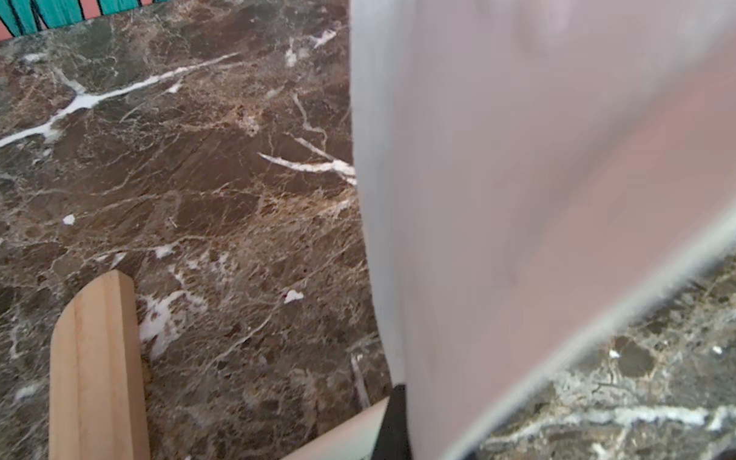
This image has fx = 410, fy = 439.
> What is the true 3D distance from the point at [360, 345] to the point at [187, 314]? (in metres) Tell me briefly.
About 0.085 m, straight-line.
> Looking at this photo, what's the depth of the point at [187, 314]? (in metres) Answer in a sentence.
That's 0.216 m.
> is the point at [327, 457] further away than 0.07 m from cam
yes
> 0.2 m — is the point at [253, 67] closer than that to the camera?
no
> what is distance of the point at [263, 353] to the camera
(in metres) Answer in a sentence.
The camera is 0.202 m from the point at [263, 353].
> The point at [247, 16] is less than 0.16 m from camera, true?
no
